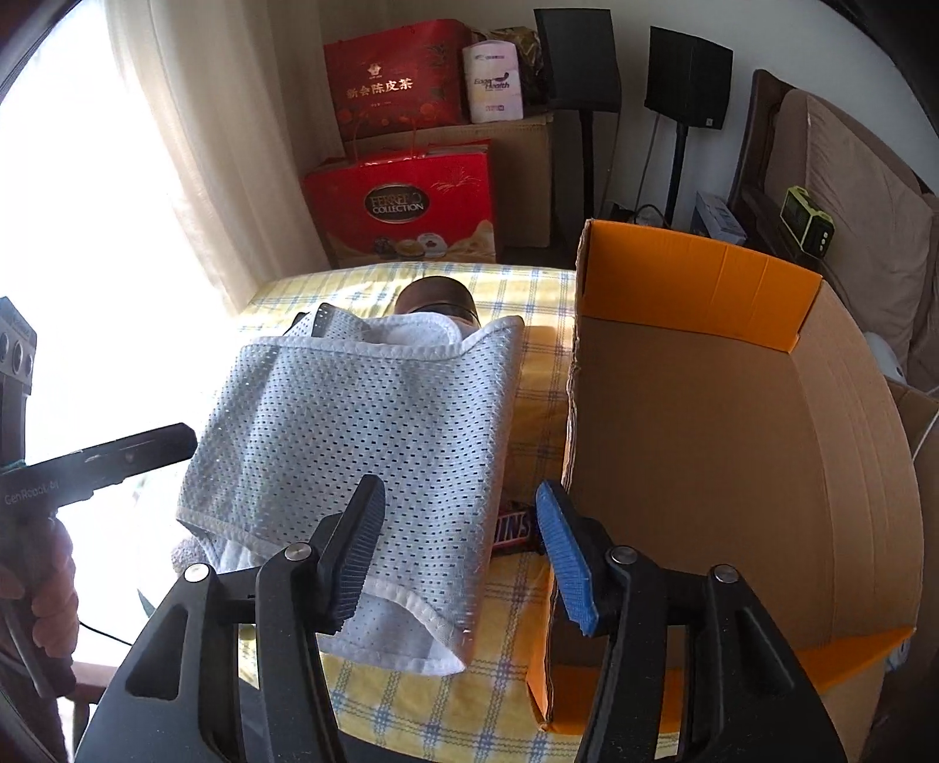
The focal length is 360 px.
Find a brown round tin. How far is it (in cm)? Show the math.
Pixel: (437, 296)
Endpoints: (400, 292), (475, 303)
Size in pixels = sqrt((475 - 400)^2 + (303 - 292)^2) = 76 px
Real size: about 5.6 cm
Depth = focal length * real size / size in pixels = 360 * 5.6 / 76 = 26.5 cm
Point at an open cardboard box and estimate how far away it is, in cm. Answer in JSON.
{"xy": [693, 275], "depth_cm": 23.7}
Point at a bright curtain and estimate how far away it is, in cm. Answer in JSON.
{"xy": [205, 147], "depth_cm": 26.3}
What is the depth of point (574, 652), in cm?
15.0
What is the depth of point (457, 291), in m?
0.255
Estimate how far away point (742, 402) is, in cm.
22.9
